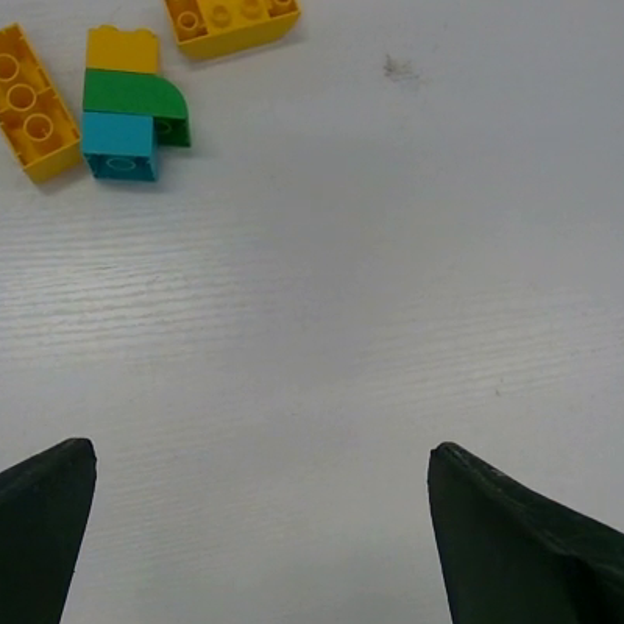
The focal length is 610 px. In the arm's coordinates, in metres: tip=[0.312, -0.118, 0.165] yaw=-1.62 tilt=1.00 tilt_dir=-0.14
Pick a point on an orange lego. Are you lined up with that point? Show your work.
Orange lego: pixel (30, 113)
Spot straight below the gripper: (229, 453)
Offset right in the image: about -0.095 m
Offset up in the image: about 0.156 m
Image right, in the arm's axes = (cos(yaw), sin(yaw)) = (cos(-1.62), sin(-1.62)) = (-0.049, -0.999)
Image up, in the arm's axes = (-sin(yaw), cos(yaw)) = (0.999, -0.049)
Move = offset right * image right + offset up * image up = -0.095 * (-0.049, -0.999) + 0.156 * (0.999, -0.049) = (0.160, 0.087) m
New position = tip + move = (0.312, -0.118) + (0.160, 0.087) = (0.472, -0.031) m
Length of the move = sqrt(0.160^2 + 0.087^2) = 0.182 m
Lined up (within 0.02 m)? 0.182 >= 0.02, so no
